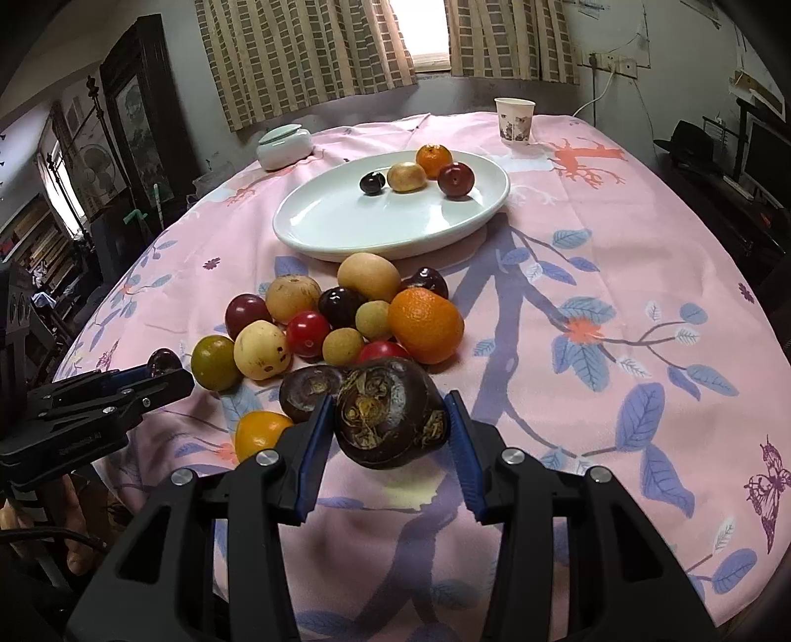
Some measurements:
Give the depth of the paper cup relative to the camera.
39.0 cm
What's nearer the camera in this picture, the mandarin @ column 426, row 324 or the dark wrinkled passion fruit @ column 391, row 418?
the dark wrinkled passion fruit
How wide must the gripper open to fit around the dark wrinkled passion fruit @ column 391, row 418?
4.1 cm
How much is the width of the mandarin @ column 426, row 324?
4.5 cm
